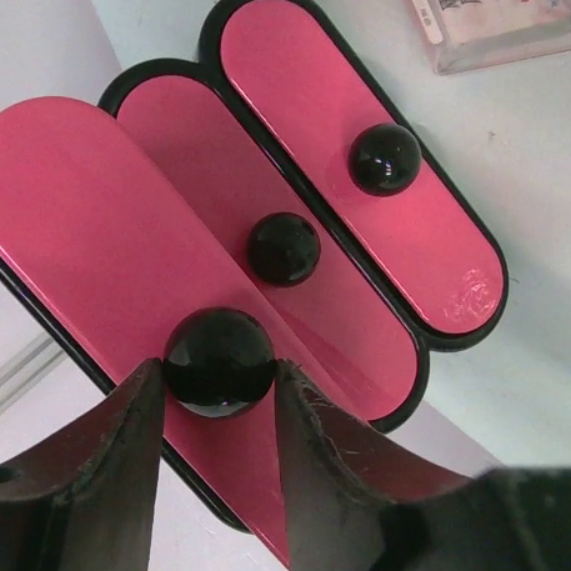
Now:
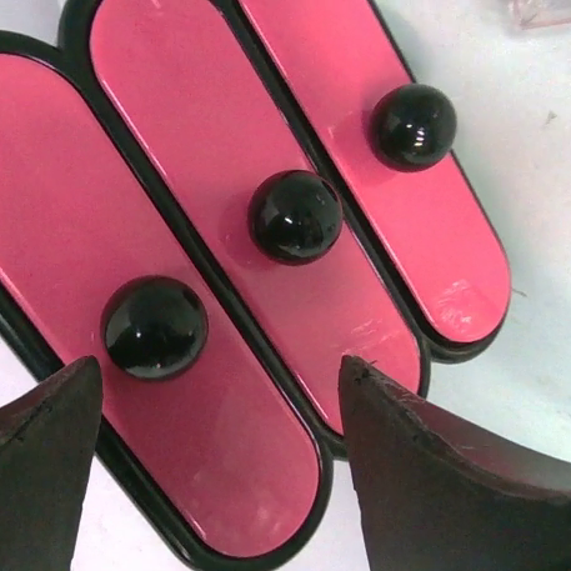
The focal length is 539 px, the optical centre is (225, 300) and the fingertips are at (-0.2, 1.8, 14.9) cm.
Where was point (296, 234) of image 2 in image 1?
[284, 263]
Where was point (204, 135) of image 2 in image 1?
[210, 192]
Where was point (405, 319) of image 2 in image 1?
[400, 319]
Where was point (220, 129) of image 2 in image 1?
[222, 185]
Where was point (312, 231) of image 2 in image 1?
[295, 260]
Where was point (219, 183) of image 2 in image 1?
[223, 228]
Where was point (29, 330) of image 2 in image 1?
[99, 370]
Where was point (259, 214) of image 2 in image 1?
[252, 251]
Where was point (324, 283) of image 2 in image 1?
[321, 296]
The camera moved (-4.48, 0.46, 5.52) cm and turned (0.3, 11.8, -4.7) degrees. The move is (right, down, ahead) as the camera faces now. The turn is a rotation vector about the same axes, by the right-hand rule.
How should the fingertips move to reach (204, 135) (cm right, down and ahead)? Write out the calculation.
Same point in image 1: (210, 192)
Lens distortion: small
Without the rotation = (210, 192) rotated by (-0.3, -11.8, 4.7) degrees = (106, 187)
Disparity in x = 106 - 204 = -98 px
Pixels from centre = 106 - 225 = -119 px
Depth = (focal length × move right - pixels from centre × move ahead) / disparity = (539 × (-4.48) - (-119) × 5.52) / (-98) = (-2414.72 - (-656.88)) / (-98) = -1757.84 / (-98) = 17.9 cm
Right of the camera = (x - centre x) × depth / focal length = (204 - 225) × 17.9 / 539 = -0.7 cm
Down from the camera = (y - centre y) × depth / focal length = (135 - 300) × 17.9 / 539 = -5.5 cm
Offset = (right, down, depth) - fingertips = (-0.7, -5.5, 17.9) - (-0.2, 1.8, 14.9) = (-0.5, -7.3, 3.0) cm
Between the fingers? no
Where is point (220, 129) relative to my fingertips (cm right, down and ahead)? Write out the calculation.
Same point in image 1: (222, 185)
Lens distortion: small
Without the rotation = (222, 185) rotated by (-0.3, -11.8, 4.7) degrees = (119, 181)
Disparity in x = 119 - 220 = -101 px
Pixels from centre = 119 - 225 = -106 px
Depth = (focal length × move right - pixels from centre × move ahead) / disparity = (539 × (-4.48) - (-106) × 5.52) / (-101) = (-2414.72 - (-585.12)) / (-101) = -1829.6 / (-101) = 18.1 cm
Right of the camera = (x - centre x) × depth / focal length = (220 - 225) × 18.1 / 539 = -0.2 cm
Down from the camera = (y - centre y) × depth / focal length = (129 - 300) × 18.1 / 539 = -5.7 cm
Offset = (right, down, depth) - fingertips = (-0.2, -5.7, 18.1) - (-0.2, 1.8, 14.9) = (0.0, -7.5, 3.2) cm
Between the fingers? no
